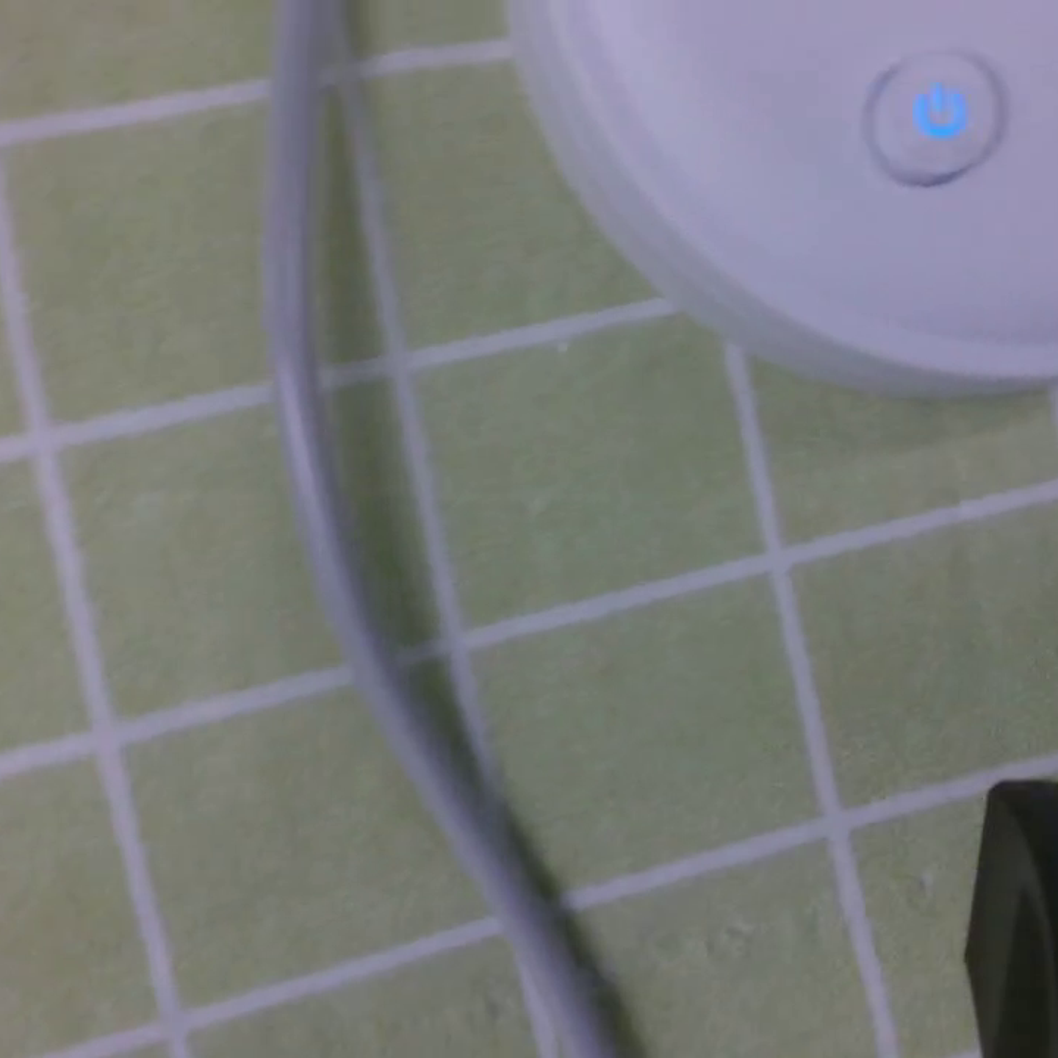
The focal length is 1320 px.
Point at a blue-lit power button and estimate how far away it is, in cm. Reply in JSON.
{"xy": [932, 115], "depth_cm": 16.6}
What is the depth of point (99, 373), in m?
0.178
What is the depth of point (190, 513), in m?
0.180
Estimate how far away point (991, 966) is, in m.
0.114
